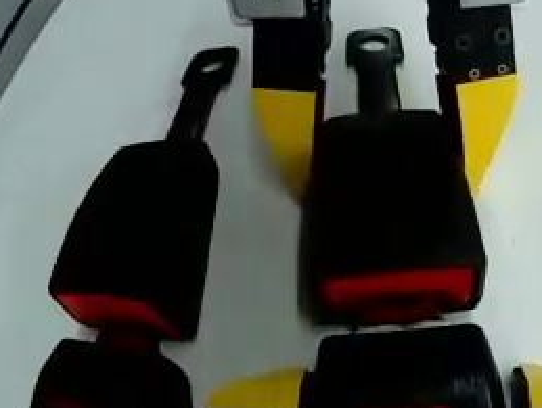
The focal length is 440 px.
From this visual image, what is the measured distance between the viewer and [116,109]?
0.234 meters

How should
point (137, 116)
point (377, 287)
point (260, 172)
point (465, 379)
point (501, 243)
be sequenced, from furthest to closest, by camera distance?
point (137, 116)
point (260, 172)
point (501, 243)
point (377, 287)
point (465, 379)

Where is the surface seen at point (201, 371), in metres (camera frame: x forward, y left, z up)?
(0.140, 0.025, -0.055)

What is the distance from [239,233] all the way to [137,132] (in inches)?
3.50

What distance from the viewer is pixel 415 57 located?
199 mm

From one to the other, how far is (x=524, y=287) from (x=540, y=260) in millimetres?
13

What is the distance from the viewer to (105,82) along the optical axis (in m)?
0.256

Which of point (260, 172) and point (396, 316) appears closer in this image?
point (396, 316)

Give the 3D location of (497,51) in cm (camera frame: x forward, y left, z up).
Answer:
(11.8, -6.8, 4.8)

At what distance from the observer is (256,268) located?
156 mm

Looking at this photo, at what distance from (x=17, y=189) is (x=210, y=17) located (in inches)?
6.23

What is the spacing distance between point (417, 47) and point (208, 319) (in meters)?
0.161

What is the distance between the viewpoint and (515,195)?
0.144 meters

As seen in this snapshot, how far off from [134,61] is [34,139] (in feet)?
0.260

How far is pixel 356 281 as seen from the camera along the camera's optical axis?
11.5 cm

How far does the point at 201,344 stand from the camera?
146 mm

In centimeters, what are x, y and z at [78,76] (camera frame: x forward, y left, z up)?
(27.0, 13.4, 8.0)

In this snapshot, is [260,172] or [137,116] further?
[137,116]

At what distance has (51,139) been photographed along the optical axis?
0.781 ft

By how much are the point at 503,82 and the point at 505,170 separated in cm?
4.3

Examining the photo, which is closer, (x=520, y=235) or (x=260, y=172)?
(x=520, y=235)

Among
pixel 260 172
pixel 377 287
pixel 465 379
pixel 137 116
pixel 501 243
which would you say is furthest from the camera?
pixel 137 116

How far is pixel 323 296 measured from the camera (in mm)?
122
